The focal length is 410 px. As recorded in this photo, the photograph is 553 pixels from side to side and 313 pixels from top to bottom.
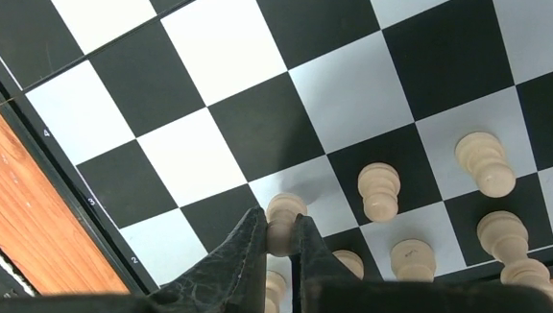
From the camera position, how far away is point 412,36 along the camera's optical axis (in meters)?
0.139

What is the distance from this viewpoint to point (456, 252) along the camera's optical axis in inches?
6.61

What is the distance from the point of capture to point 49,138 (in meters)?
0.185

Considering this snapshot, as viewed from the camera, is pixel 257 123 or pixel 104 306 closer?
pixel 104 306

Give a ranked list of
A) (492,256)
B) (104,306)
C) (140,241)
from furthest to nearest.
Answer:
(140,241)
(492,256)
(104,306)

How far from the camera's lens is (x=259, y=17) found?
14.7 centimetres

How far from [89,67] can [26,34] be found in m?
0.027

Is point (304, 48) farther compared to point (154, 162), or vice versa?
point (154, 162)

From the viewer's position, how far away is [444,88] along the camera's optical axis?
0.143 m

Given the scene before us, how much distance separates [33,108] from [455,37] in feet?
0.558

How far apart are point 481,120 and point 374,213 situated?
0.052 metres

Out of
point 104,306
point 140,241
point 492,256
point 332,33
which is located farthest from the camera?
point 140,241

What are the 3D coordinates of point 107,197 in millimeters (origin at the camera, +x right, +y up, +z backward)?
(-77, -19, -191)

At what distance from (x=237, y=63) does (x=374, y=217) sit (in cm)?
7.5

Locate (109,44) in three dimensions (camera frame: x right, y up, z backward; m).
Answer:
(-0.063, 0.043, -0.162)

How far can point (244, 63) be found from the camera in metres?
0.154

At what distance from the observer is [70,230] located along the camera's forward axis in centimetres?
23.2

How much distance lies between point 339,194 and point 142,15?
3.98 inches

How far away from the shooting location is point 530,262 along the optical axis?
13.1 cm

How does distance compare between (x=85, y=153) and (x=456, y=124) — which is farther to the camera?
(x=85, y=153)

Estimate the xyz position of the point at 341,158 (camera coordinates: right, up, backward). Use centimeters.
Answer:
(2.6, -0.1, -16.1)

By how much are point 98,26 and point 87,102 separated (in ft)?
0.104

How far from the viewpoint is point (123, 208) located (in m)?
0.192
